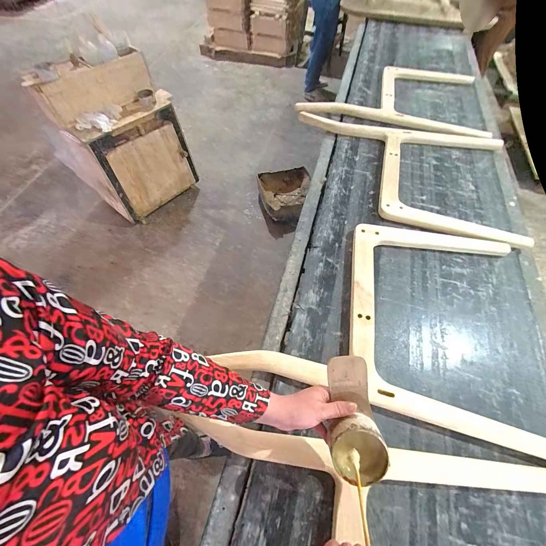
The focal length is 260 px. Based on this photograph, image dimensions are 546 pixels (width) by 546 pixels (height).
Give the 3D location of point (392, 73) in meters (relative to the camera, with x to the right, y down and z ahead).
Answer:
(0.590, -0.982, 1.283)

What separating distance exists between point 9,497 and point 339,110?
138.0 cm

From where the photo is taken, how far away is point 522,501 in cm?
46.8

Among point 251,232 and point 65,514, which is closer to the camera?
point 65,514

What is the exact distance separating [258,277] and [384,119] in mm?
974

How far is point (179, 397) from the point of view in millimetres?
350

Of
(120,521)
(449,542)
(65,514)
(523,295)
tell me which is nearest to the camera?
(65,514)

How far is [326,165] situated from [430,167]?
37.8 centimetres

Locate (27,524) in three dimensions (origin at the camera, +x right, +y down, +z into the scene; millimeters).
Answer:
(-140, 143, 149)

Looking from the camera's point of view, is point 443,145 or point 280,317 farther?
point 443,145

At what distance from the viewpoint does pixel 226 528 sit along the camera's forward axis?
0.456 meters

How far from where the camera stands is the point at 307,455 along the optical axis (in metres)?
0.476

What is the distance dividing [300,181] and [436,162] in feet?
3.276

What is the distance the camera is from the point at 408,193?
879mm

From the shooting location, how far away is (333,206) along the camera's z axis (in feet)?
2.769

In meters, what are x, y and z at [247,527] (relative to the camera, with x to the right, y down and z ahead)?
(-0.044, 0.436, 0.447)

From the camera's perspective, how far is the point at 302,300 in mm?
670

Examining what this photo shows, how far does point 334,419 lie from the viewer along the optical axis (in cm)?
40.3

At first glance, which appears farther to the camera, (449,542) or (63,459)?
(449,542)

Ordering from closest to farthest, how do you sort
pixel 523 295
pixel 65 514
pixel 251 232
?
pixel 65 514, pixel 523 295, pixel 251 232

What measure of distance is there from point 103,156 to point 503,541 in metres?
1.760

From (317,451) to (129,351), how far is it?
39.0cm

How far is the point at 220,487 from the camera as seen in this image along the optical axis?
484mm
